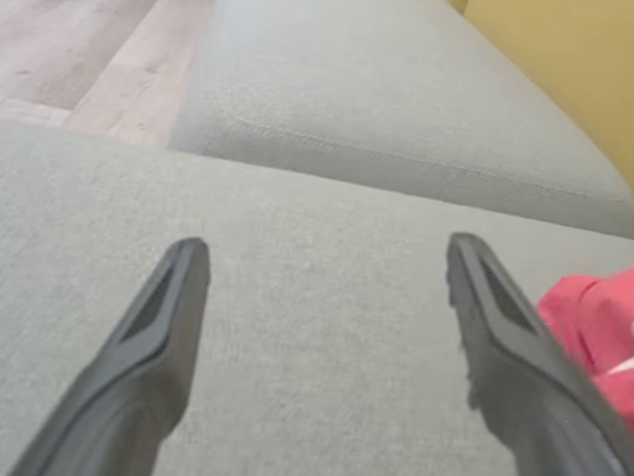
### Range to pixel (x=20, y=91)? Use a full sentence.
The distance from the camera to pixel (x=20, y=91) is 49.6 inches.

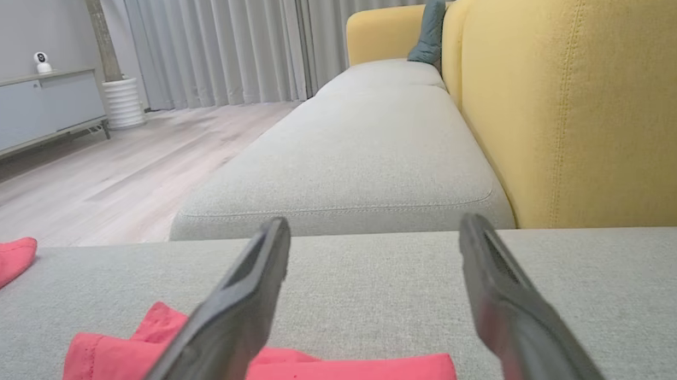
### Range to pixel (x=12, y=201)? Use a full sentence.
The distance from the camera to pixel (x=12, y=201) is 78.3 inches.

